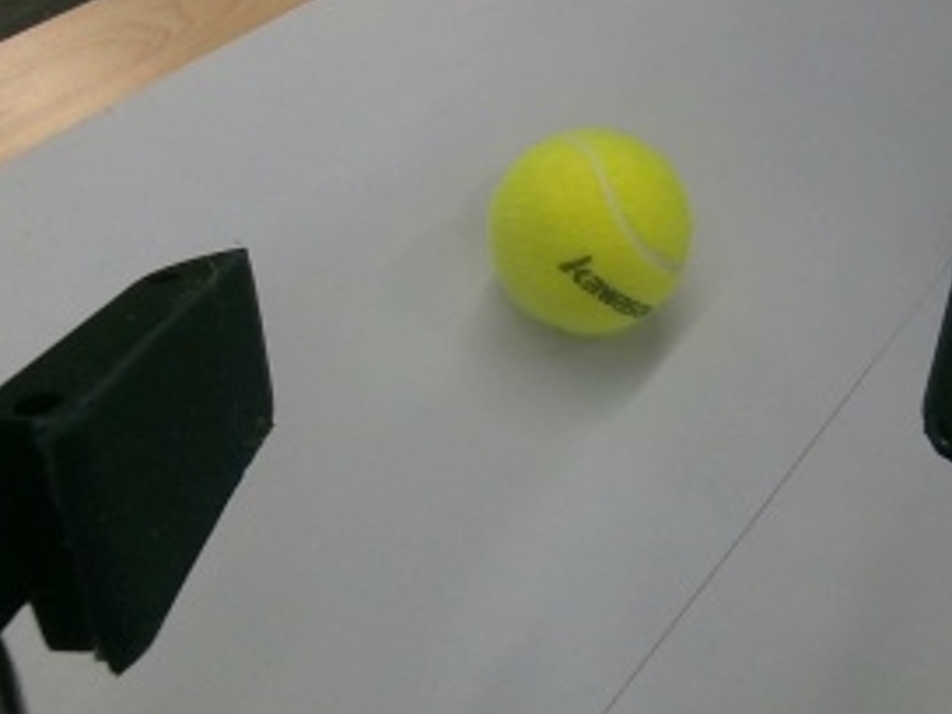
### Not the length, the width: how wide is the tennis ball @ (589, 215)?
0.062m.

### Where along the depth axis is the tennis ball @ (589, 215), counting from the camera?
0.222m.

